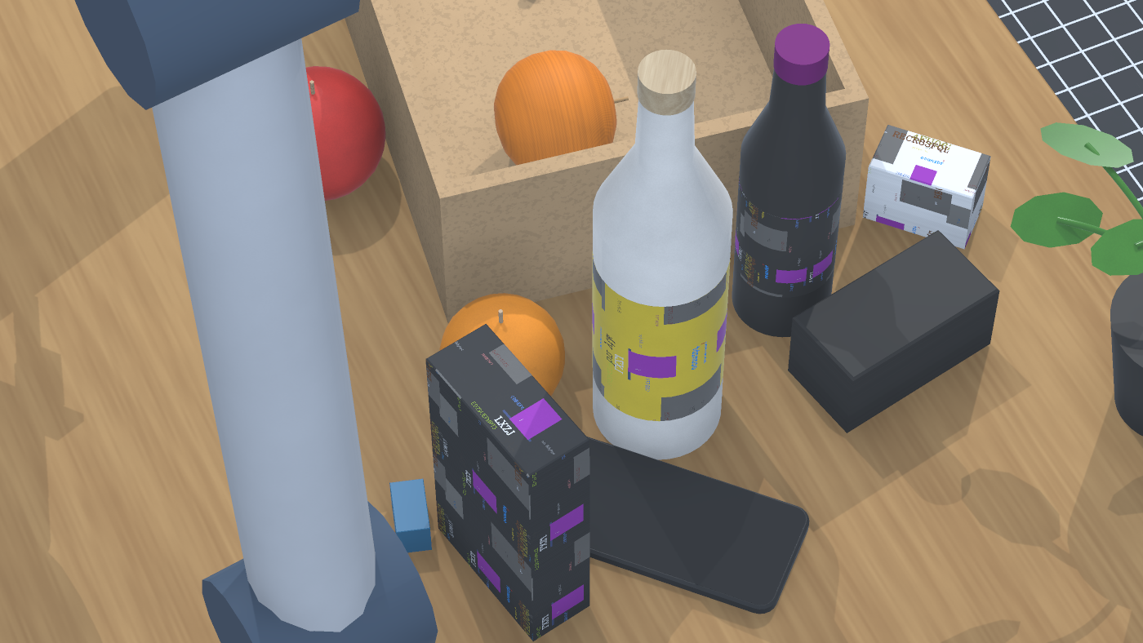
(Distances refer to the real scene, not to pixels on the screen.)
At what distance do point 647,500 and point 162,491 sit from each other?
281 millimetres

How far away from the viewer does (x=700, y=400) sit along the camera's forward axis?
5.774ft

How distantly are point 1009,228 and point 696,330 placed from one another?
286 mm

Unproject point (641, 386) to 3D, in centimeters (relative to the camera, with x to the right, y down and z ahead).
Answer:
(3.9, 3.7, 173.7)

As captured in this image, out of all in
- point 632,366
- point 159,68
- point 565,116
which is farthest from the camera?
point 565,116

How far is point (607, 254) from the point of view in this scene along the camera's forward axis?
5.449 feet

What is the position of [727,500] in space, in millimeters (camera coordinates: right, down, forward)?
(89, 103, 1768)

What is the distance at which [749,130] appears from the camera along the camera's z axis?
1751 mm

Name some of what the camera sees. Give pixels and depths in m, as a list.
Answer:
- box [510, 481]: 1.614 m
- phone [691, 529]: 1.756 m

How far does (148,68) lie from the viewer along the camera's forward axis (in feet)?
3.99

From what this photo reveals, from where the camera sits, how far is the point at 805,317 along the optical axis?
1786mm

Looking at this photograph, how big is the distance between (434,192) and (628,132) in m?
0.21

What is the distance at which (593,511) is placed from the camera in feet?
5.79

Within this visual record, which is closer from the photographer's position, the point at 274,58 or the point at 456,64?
the point at 274,58

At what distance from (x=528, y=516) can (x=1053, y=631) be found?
31.9cm

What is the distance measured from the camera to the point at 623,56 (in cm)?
197.5

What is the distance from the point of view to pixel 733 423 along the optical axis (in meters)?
1.81

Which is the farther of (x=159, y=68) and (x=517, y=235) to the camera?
(x=517, y=235)
